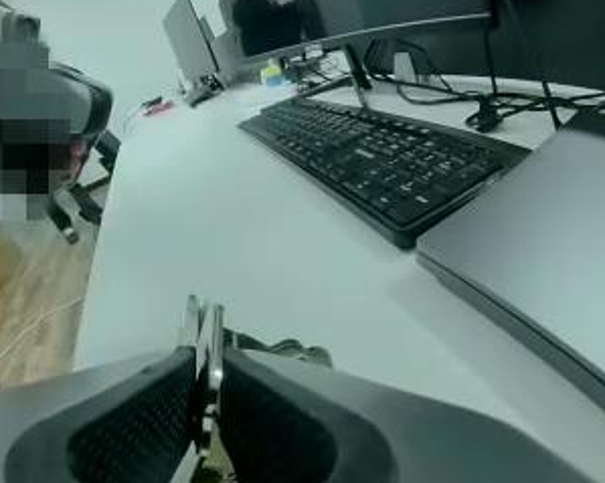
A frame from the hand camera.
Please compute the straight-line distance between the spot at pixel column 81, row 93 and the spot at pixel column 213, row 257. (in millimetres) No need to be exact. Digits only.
160
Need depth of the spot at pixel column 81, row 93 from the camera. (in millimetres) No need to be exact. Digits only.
108
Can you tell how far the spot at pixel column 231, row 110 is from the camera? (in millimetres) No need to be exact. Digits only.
760
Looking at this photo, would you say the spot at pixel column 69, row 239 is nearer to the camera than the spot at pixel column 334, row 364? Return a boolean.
false
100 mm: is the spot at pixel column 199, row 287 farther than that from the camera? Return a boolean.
true
